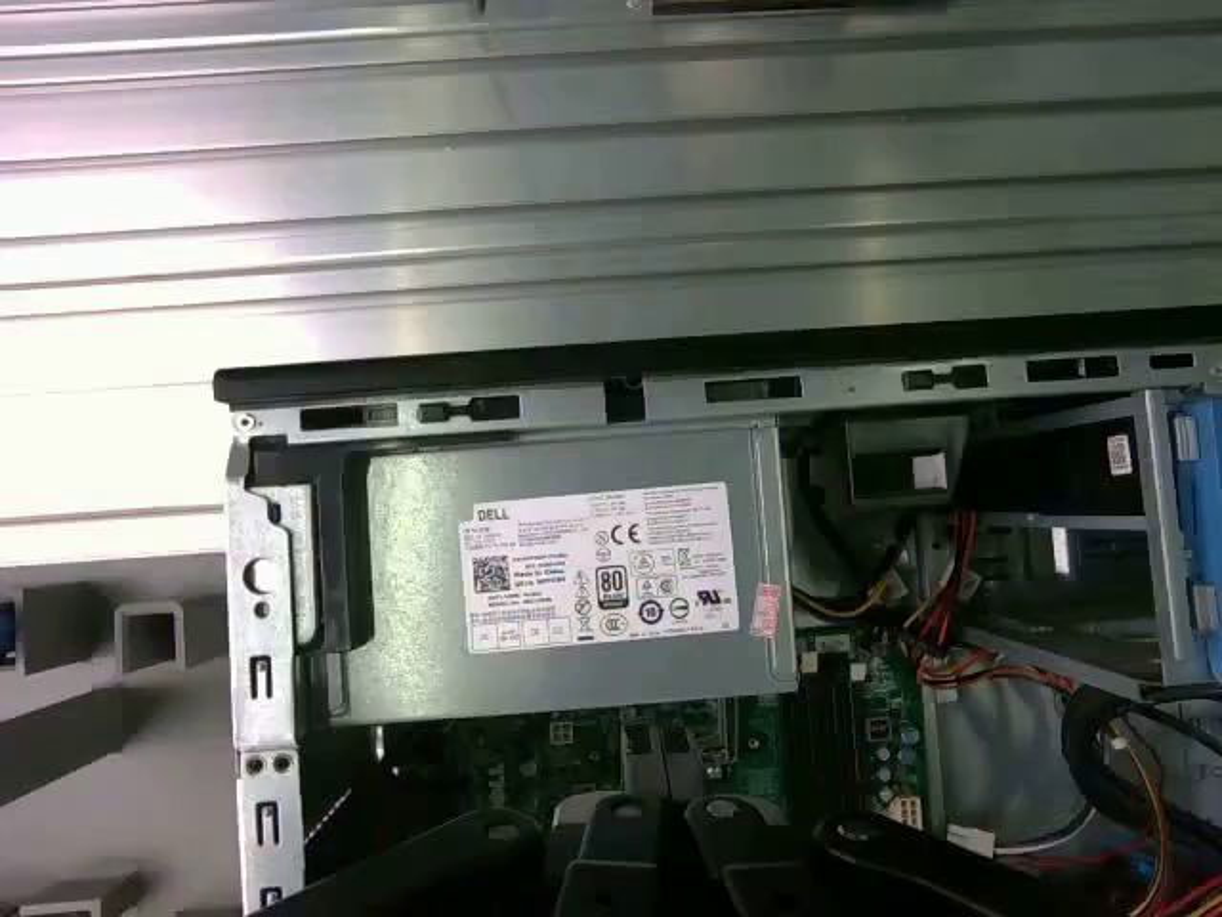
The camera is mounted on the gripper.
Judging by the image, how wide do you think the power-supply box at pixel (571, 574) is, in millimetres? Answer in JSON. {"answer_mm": 76}
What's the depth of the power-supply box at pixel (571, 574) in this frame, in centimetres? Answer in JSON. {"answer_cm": 21.5}
